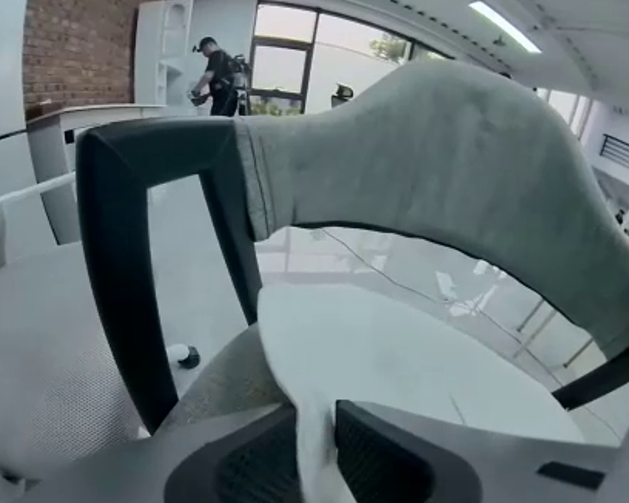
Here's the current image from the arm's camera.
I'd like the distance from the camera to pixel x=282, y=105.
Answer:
364.9 centimetres
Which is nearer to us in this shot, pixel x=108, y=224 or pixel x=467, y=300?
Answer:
pixel x=108, y=224
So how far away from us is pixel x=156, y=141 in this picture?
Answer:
11.1 centimetres
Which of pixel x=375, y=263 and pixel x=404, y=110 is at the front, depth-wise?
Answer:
pixel x=404, y=110
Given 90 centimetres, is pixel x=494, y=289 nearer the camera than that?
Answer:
no
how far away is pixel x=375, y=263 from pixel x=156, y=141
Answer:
126.4 centimetres
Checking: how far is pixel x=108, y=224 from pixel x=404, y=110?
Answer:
31.3 centimetres
